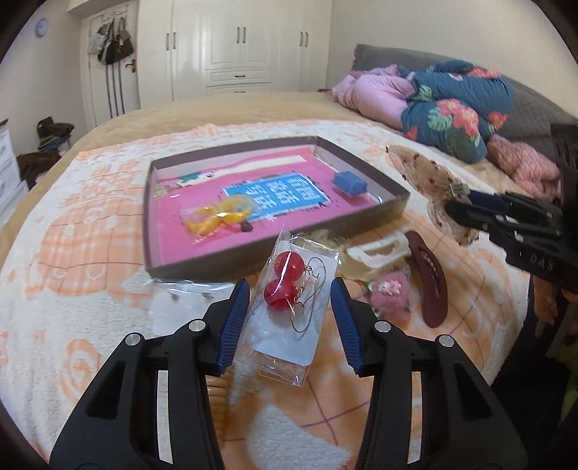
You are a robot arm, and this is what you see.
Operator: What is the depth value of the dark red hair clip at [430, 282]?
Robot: 16.3 centimetres
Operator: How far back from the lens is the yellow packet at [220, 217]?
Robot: 22.5 centimetres
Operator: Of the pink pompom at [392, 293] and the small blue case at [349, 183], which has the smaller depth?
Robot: the pink pompom
